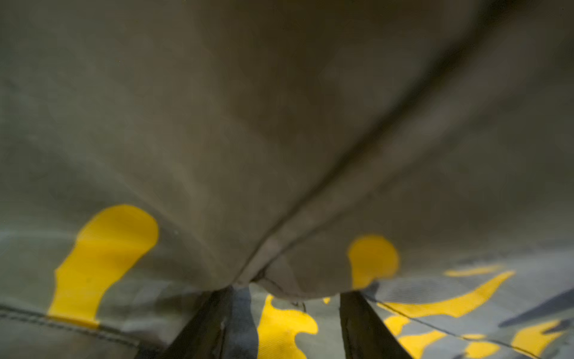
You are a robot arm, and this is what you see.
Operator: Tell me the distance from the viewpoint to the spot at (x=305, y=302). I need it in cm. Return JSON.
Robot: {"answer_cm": 9.7}
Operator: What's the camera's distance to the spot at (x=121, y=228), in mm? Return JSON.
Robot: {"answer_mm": 73}
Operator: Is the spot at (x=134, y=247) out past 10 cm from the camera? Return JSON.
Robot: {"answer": false}
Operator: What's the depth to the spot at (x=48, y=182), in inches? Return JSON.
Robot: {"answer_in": 2.4}
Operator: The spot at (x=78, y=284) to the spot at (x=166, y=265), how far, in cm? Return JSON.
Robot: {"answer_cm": 3.1}
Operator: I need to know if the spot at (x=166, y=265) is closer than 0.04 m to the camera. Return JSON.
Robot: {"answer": false}
